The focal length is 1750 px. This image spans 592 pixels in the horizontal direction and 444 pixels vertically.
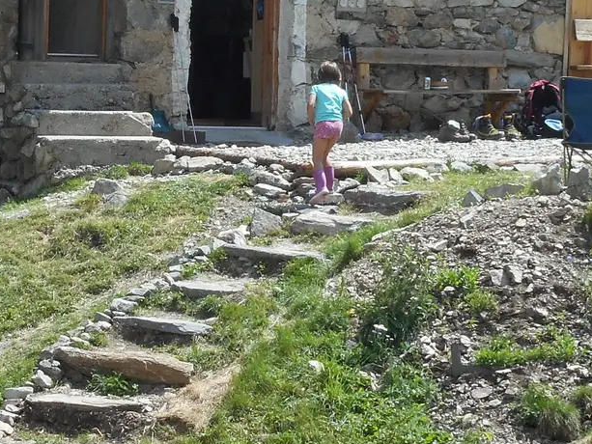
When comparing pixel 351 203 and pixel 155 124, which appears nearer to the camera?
pixel 351 203

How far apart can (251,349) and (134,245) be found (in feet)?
6.92

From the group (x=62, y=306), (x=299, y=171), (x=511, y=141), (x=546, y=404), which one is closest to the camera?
(x=546, y=404)

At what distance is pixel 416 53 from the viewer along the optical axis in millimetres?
15820

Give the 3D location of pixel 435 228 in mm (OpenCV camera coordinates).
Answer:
(844, 37, 10809)

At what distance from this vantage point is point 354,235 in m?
11.2

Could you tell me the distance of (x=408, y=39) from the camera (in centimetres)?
1593

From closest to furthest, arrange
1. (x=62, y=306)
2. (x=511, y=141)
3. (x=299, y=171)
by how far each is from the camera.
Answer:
(x=62, y=306) < (x=299, y=171) < (x=511, y=141)

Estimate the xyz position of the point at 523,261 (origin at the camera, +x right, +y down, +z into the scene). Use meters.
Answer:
(1.30, 0.22, 10.21)

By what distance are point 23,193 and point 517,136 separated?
459cm

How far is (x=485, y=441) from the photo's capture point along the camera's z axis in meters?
8.92

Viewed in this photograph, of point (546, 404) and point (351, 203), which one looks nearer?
point (546, 404)

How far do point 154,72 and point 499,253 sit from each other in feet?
18.1

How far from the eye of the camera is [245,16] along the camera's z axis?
58.0 ft

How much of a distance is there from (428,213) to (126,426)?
9.53 ft

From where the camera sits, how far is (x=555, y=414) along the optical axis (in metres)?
9.03

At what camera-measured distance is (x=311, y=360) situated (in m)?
9.73

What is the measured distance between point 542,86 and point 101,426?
7548mm

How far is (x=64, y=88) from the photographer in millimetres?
14375

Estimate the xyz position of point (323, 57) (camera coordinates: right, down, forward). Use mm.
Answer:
(237, -1465, 15617)

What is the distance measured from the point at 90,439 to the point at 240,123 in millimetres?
7341

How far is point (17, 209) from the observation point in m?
12.9

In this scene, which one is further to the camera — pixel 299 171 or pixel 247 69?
pixel 247 69
